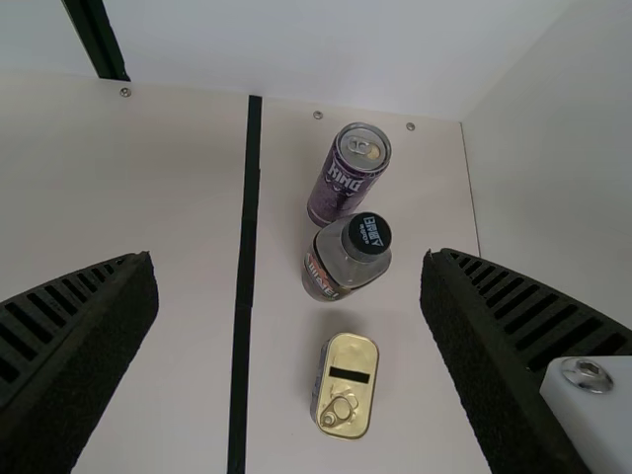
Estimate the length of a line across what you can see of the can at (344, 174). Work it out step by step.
Physical span ≈ 5.2 cm
Endpoints: (324, 164), (370, 187)
Span in the image = √((370 − 324)² + (187 − 164)²) = 51 px
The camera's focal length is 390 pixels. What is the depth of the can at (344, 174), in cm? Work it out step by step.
Depth = focal length × physical span / span in the image = 390 × 5.2 / 51 = 39.8 cm
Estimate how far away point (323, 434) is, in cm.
41.7
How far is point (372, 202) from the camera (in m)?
0.523
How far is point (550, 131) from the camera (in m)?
0.426
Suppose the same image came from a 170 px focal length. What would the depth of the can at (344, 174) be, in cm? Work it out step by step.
Depth = focal length × physical span / span in the image = 170 × 5.2 / 51 = 17.3 cm
